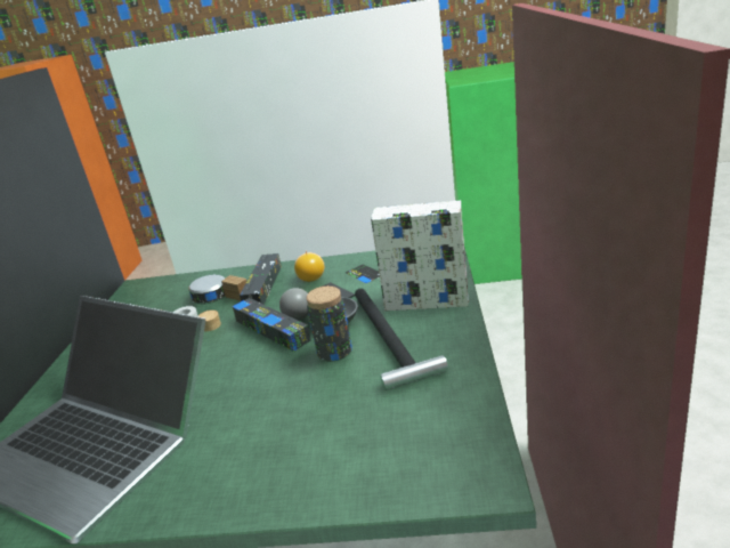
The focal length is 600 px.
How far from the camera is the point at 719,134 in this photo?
502 mm

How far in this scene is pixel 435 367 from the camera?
977mm

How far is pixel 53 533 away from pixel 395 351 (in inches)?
22.38

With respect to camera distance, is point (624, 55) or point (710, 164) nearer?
point (710, 164)

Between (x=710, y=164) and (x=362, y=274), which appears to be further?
(x=362, y=274)

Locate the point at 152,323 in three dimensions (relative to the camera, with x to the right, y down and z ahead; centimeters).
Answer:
(-35.3, 8.2, 98.8)

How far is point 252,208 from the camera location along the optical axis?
5.852 ft

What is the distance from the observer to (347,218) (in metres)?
1.786

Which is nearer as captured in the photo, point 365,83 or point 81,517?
point 81,517

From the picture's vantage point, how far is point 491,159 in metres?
2.435

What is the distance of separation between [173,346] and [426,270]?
48.2cm

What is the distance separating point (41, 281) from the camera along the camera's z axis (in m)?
1.223

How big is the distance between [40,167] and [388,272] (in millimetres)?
772

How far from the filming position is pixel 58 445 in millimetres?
951

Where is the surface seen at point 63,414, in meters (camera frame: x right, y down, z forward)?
(-0.519, 0.242, 1.025)

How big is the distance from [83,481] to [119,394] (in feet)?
0.549

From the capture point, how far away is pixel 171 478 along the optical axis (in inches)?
34.01
